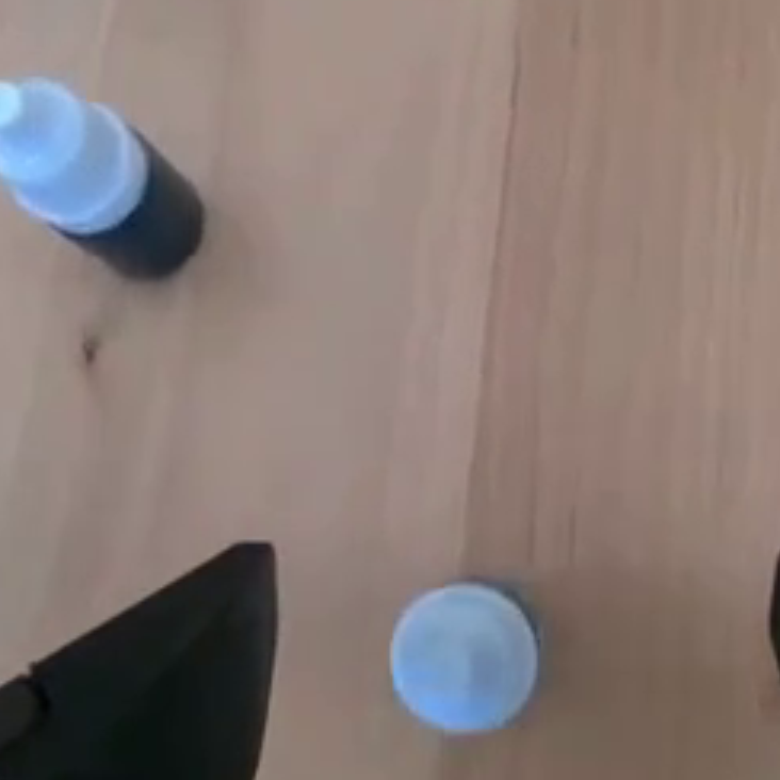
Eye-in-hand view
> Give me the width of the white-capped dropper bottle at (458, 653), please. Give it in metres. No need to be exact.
0.02
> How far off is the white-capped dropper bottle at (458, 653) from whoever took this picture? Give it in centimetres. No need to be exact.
12
